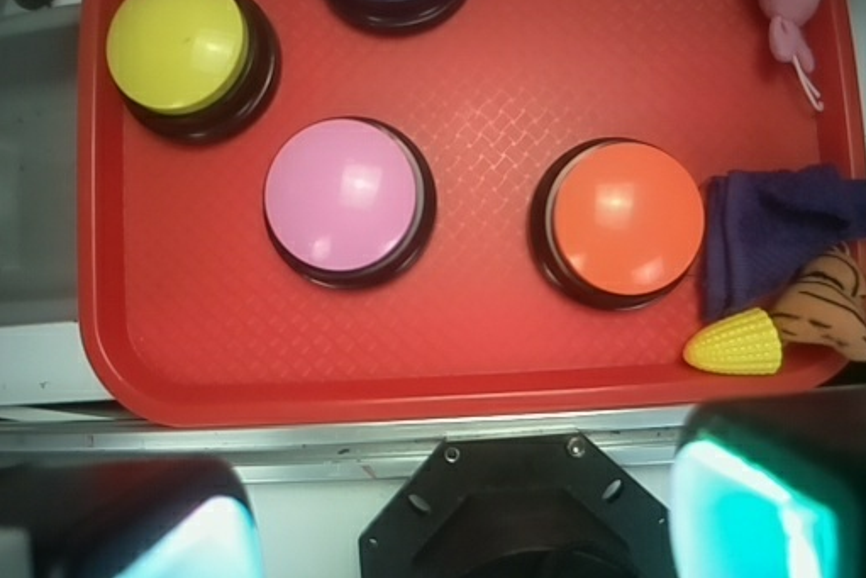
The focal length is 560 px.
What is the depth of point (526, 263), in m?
0.295
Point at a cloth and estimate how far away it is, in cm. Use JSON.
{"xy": [778, 231], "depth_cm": 27.5}
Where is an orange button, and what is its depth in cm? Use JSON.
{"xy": [629, 219], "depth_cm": 26.1}
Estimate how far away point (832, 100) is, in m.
0.290
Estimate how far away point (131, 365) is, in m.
0.286
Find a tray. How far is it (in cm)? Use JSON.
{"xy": [634, 366], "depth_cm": 29.3}
